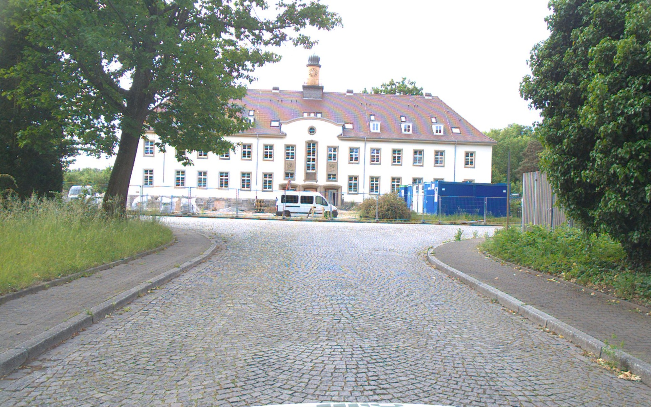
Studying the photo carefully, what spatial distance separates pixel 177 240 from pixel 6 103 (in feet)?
31.7

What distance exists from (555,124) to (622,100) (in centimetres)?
232

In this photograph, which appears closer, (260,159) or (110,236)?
(110,236)

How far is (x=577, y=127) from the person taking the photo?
986 cm

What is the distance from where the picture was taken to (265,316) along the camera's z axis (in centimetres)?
726

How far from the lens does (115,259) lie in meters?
11.7

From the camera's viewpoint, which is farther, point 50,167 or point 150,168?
point 150,168

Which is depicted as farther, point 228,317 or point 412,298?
point 412,298

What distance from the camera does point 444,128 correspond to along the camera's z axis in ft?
255

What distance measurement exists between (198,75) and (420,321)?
13.2 metres

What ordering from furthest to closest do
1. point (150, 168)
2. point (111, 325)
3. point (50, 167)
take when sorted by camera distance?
point (150, 168) > point (50, 167) > point (111, 325)

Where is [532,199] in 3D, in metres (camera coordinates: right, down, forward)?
(7.93, -0.01, 21.59)

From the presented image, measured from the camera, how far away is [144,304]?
26.1ft

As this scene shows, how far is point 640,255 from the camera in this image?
1103 centimetres

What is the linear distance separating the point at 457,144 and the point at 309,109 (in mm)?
21721

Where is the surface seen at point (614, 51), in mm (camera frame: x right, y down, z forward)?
(4633, -2321, 8954)

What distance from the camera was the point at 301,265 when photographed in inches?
489

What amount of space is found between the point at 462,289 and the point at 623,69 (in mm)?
4493

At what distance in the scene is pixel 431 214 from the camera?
1738 inches

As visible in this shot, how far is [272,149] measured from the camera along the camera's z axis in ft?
246

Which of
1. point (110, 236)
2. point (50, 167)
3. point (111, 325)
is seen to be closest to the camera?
point (111, 325)

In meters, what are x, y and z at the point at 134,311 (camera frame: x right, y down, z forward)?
(-2.70, 1.46, 7.53)

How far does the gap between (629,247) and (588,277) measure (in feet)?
6.38
